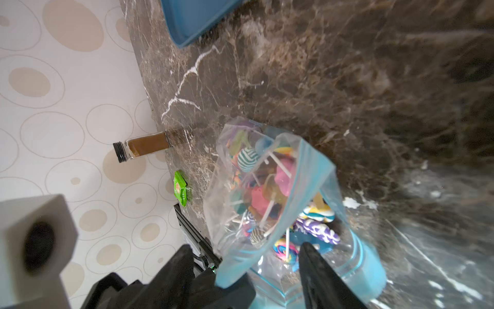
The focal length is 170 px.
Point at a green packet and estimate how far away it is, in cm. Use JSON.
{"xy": [179, 182], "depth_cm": 41.1}
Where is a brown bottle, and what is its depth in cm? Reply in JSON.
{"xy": [136, 147], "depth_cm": 38.0}
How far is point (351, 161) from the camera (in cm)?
10.6
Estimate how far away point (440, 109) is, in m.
0.072
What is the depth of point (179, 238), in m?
0.638
